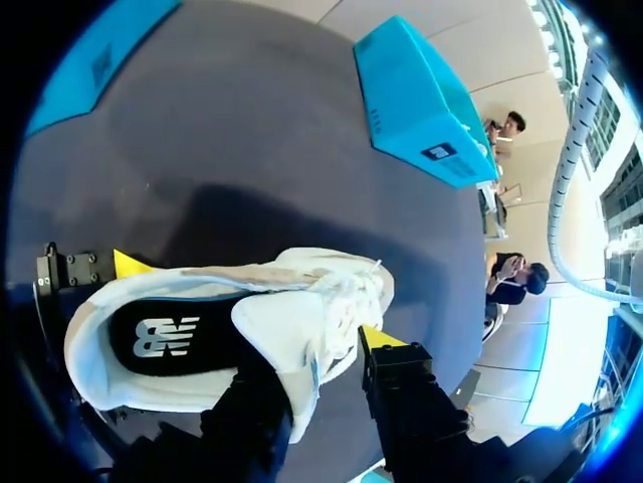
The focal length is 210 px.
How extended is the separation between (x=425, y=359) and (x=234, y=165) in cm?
21.9

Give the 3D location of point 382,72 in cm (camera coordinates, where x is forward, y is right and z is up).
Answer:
(27.0, 8.2, 30.4)

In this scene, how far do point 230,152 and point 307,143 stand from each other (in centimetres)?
9.7

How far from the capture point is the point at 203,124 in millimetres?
160

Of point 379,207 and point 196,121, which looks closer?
point 196,121

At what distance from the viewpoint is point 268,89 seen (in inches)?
8.05

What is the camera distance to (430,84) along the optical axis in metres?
0.205

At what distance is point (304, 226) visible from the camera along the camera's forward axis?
22.8 cm

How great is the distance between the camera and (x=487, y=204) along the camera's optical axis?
1314 millimetres

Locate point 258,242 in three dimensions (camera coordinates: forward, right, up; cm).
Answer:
(19.6, -7.4, 0.5)

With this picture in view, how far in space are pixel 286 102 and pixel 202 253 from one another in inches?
8.16

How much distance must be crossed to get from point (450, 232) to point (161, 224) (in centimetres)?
54.7

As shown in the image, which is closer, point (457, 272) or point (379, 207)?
point (379, 207)

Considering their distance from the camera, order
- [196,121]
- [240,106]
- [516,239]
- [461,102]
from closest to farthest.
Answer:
[196,121], [240,106], [461,102], [516,239]

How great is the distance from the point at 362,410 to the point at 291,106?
1.476 ft

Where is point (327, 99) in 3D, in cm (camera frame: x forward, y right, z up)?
(26.0, -1.2, 22.1)

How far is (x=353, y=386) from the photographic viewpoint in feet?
0.829

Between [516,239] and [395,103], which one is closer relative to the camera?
[395,103]

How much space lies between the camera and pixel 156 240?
0.442 feet

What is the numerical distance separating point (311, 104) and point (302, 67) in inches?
3.21

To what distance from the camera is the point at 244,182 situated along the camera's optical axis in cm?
18.9

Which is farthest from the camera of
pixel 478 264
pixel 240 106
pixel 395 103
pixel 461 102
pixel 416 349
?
pixel 478 264

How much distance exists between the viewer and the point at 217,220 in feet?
0.564
